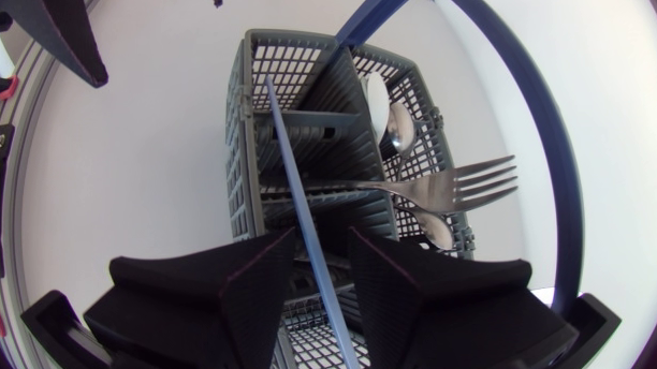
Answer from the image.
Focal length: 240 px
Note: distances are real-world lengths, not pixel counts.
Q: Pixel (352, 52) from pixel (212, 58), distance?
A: about 17.4 cm
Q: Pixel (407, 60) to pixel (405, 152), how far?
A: about 8.6 cm
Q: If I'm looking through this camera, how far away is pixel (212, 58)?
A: about 23.1 cm
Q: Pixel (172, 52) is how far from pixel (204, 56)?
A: about 4.3 cm
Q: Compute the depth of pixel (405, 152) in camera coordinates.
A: about 17.1 cm
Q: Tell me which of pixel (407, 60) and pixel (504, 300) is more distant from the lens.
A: pixel (407, 60)
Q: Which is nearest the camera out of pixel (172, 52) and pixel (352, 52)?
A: pixel (352, 52)
